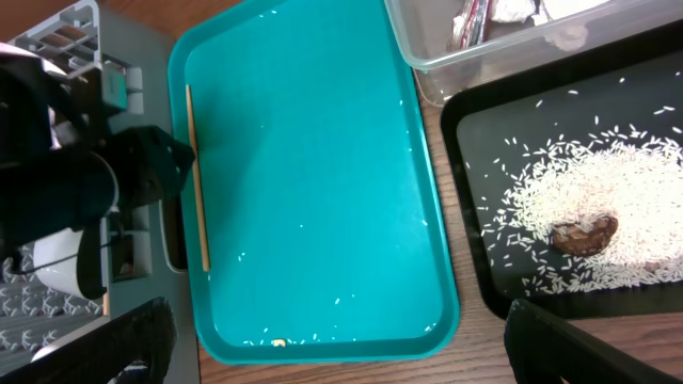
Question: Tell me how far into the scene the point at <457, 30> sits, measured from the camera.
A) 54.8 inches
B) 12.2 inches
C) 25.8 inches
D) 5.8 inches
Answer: B)

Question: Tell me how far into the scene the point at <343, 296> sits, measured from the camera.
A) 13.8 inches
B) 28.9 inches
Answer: A)

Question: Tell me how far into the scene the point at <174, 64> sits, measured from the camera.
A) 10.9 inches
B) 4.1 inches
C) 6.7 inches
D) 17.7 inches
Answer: D)

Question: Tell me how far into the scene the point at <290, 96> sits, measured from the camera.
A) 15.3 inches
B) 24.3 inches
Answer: A)

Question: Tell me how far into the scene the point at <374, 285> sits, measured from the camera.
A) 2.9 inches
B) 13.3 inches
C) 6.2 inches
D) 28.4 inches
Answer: B)

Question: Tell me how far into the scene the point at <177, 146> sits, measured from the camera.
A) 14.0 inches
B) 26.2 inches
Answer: A)

